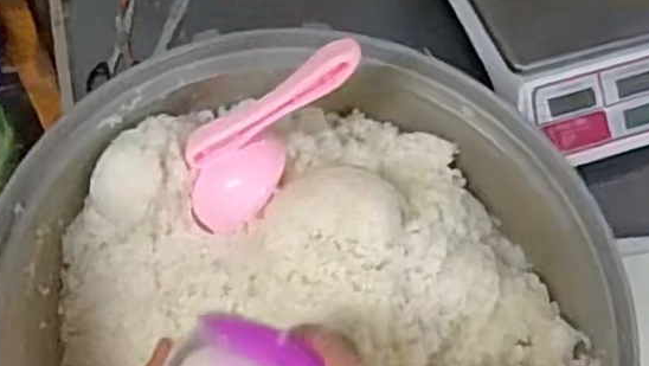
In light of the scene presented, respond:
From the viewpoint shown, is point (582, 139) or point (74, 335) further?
point (582, 139)

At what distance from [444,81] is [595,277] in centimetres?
19.5

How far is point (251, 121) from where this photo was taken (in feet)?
1.949

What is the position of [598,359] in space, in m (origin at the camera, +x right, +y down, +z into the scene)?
(0.201, 0.130, 0.563)

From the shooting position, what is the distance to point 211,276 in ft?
2.032

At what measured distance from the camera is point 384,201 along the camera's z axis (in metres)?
0.590

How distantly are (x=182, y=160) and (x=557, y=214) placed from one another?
0.985ft

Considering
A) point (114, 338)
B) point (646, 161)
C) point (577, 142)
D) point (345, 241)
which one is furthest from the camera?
point (646, 161)

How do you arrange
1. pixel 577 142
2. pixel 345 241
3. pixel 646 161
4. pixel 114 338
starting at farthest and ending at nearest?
pixel 646 161, pixel 577 142, pixel 114 338, pixel 345 241

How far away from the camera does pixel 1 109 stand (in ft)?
4.680

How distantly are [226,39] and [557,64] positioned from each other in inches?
14.02

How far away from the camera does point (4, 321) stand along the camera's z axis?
0.535 metres

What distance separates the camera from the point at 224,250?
0.612 metres

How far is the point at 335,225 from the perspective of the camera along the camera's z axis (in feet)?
1.903

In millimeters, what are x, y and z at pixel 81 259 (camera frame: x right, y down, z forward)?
(-210, 66, 633)

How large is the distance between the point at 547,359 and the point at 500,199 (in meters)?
0.143

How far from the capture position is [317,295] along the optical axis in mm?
580

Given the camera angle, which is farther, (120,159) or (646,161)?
(646,161)

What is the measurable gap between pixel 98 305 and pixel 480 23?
1.593 feet

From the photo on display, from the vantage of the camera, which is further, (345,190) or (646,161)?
(646,161)

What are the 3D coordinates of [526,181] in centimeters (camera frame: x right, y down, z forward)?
(16.2, -0.1, 61.8)

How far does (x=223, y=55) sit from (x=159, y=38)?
27.0 cm

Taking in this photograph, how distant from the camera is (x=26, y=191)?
1.836ft
